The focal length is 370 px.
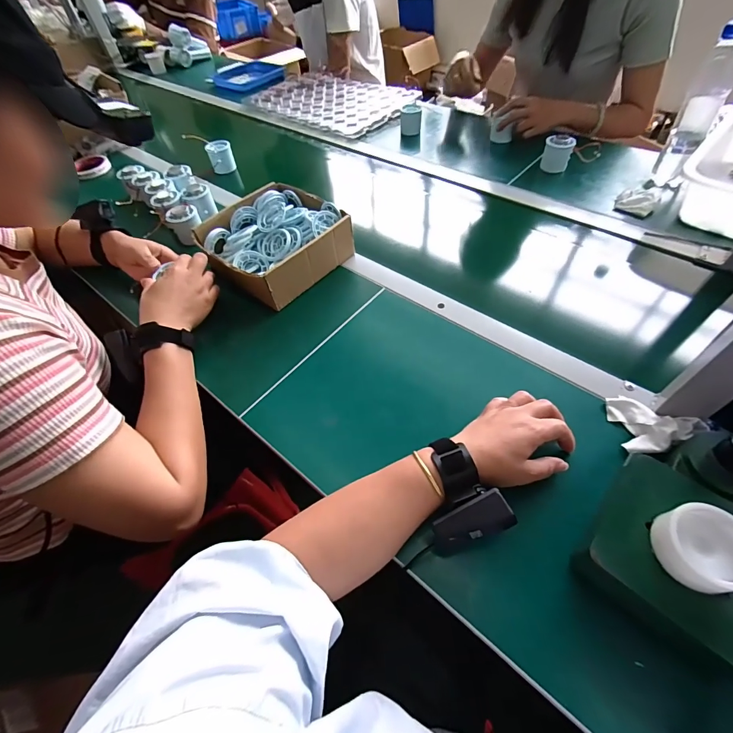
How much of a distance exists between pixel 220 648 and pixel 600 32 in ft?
3.89

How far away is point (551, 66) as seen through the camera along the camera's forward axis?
81.9 cm

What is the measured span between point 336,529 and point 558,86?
3.418 feet

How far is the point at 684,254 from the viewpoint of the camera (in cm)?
60.1

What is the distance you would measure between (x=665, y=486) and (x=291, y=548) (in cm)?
34.3

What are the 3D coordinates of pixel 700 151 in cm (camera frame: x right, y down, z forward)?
(56.4, -36.4, 61.8)

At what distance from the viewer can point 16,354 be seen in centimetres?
29.5

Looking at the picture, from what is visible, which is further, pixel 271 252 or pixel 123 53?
pixel 123 53

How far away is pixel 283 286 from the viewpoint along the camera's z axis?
0.55 metres

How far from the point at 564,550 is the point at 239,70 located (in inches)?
73.10

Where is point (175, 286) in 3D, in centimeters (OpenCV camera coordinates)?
(-25.7, -10.8, 49.3)

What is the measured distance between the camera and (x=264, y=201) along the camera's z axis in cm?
65.5

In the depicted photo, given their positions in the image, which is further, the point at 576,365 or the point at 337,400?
the point at 337,400

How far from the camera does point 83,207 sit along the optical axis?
1.952ft

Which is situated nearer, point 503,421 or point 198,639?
point 198,639

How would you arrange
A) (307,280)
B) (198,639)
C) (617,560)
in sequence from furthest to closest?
(307,280)
(617,560)
(198,639)

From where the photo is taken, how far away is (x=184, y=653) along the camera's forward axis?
0.21m

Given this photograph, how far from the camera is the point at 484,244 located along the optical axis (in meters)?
1.21

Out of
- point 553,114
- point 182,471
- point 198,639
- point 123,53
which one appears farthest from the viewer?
point 123,53

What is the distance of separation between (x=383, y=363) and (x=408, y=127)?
714 mm

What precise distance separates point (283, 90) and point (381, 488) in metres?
1.32

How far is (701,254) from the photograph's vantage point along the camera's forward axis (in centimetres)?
59.1

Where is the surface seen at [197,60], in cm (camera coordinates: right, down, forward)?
(-71.3, -128.8, 154.0)
